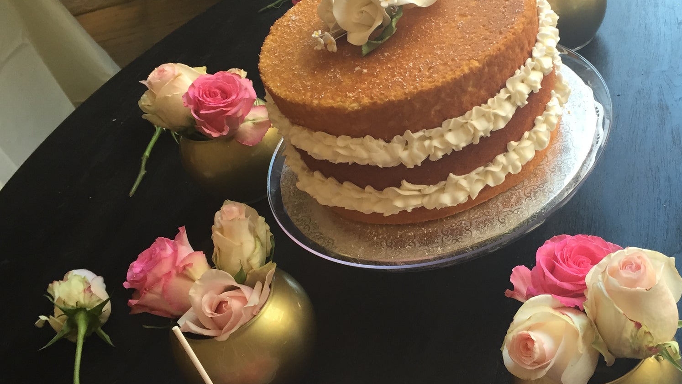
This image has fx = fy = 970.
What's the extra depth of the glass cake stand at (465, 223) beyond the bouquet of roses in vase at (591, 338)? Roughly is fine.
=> 21 centimeters
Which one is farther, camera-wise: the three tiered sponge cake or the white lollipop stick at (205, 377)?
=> the three tiered sponge cake
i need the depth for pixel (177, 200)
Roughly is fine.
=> 100 centimeters
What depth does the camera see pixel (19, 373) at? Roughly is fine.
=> 85 centimeters
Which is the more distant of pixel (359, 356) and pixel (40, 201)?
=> pixel (40, 201)
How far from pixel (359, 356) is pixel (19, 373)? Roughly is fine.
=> 31 centimeters
